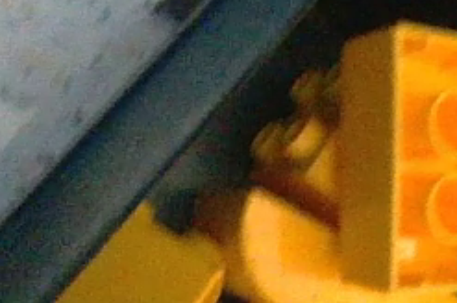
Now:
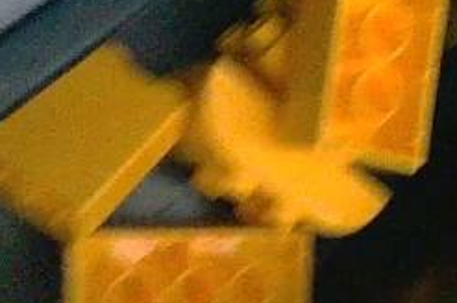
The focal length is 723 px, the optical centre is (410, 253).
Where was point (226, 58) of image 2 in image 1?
[264, 175]
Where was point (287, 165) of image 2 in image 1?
out of view
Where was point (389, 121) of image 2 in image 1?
out of view
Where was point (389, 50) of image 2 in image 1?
out of view
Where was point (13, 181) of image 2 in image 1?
out of view
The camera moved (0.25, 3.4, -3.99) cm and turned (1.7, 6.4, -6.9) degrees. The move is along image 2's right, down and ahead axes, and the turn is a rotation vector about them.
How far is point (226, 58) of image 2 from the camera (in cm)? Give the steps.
Same point in image 1: (264, 175)
Lens distortion: small
With the camera's turn undone = (264, 175) rotated by (-1.7, -6.4, 6.9) degrees = (188, 172)
Shift in y = 172 - 58 = 114 px
Pixels from centre = 172 - 253 = -81 px
Depth = (focal length * move down - pixels from centre * move ahead) / shift = (723 * 3.4 - (-81) * (-3.99)) / 114 = (2458.2 - 323.19) / 114 = 2135.01 / 114 = 18.7 cm
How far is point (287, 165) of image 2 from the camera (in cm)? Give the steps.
Same point in image 1: out of view, so can't triangulate
Estimated depth ~ 18.4 cm
